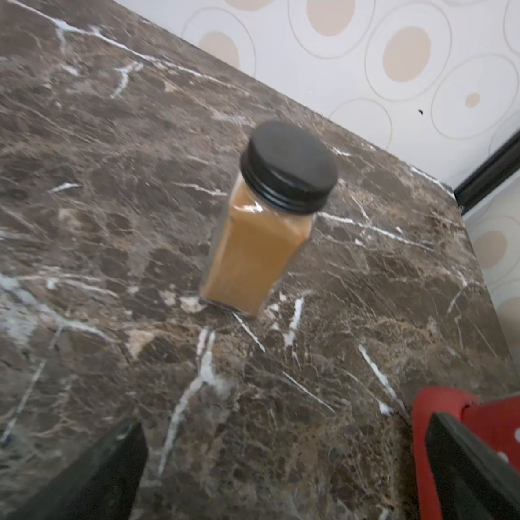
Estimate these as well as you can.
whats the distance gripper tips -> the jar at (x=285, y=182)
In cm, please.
8.2 centimetres.
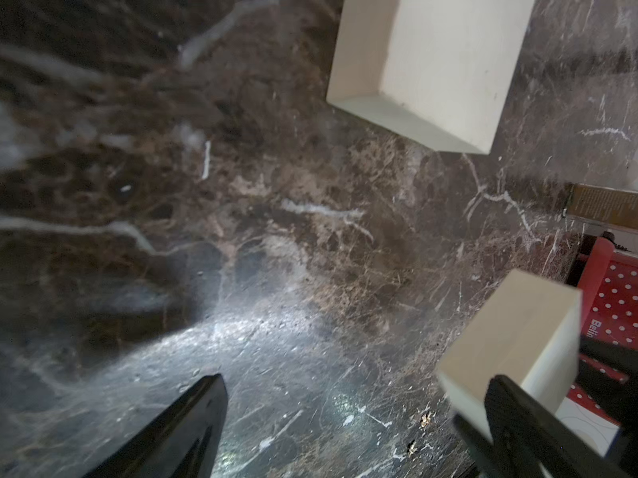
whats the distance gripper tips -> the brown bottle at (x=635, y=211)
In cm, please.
38.1 centimetres.
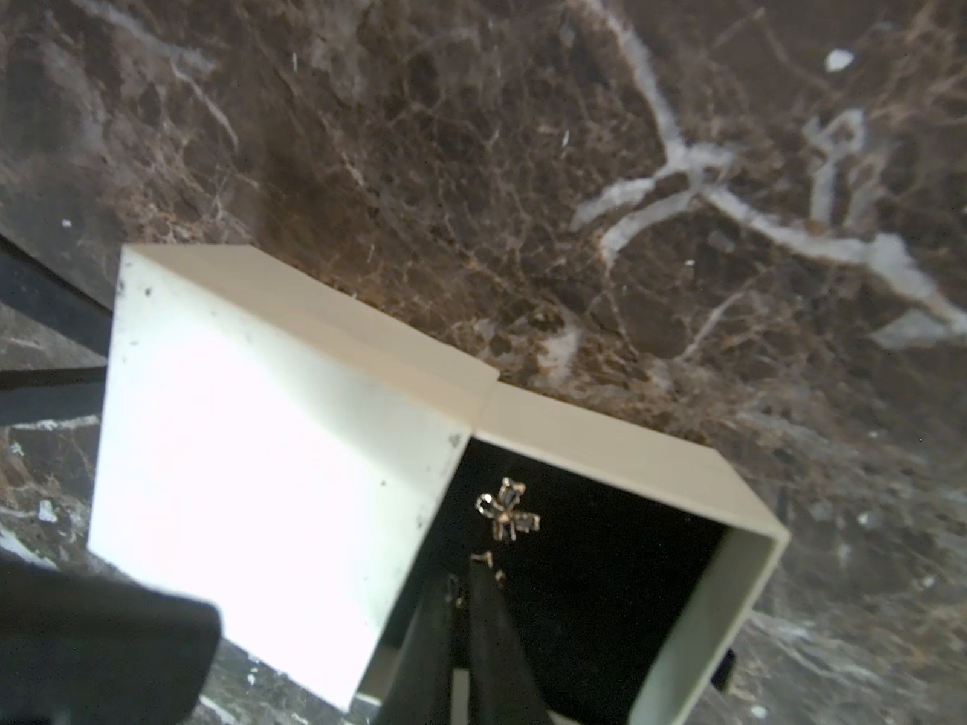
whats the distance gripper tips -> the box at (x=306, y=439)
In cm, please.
5.0 centimetres.
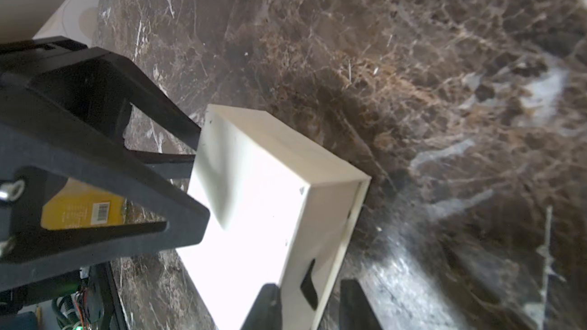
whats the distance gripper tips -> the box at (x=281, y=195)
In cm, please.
3.2 centimetres.
